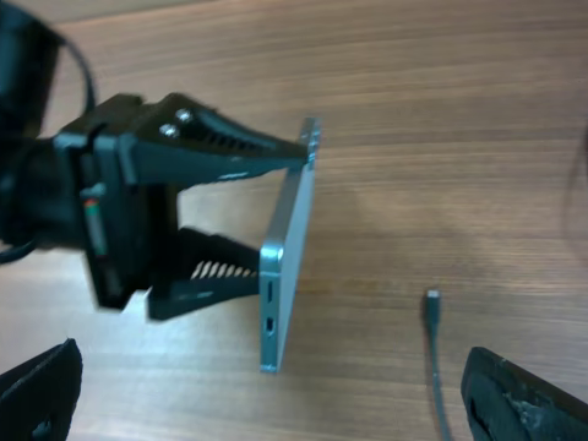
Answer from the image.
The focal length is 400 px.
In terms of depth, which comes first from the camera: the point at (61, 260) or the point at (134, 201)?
point at (134, 201)
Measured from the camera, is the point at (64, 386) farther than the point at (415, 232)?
No.
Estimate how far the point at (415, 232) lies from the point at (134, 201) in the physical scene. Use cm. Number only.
28.9
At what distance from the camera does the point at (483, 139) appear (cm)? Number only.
41.3
